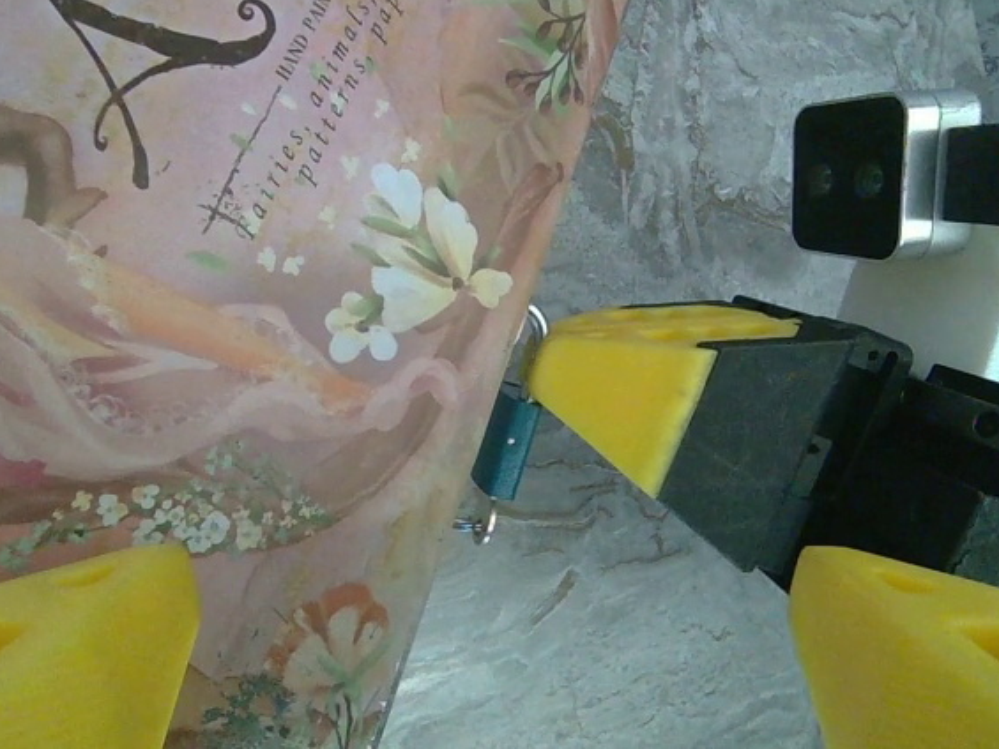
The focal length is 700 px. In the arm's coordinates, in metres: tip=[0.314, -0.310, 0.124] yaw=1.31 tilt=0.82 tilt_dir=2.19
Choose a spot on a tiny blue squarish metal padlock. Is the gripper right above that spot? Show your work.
Tiny blue squarish metal padlock: pixel (508, 444)
Going straight down, the gripper lands at: (392, 555)
Offset right in the picture ≈ 0.046 m
Offset up in the picture ≈ 0.018 m
Picture right, in the arm's axes = (cos(yaw), sin(yaw)) = (cos(1.31), sin(1.31)) = (0.258, 0.966)
Picture up, in the arm's axes = (-sin(yaw), cos(yaw)) = (-0.966, 0.258)
Move = offset right × picture right + offset up × picture up = 0.046 × (0.258, 0.966) + 0.018 × (-0.966, 0.258) = (-0.006, 0.049) m
New position = tip + move = (0.314, -0.310) + (-0.006, 0.049) = (0.308, -0.261) m
Length of the move = √((-0.006)² + 0.049²) = 0.049 m
Lined up (within 0.02 m)? 0.049 ≥ 0.02, so no
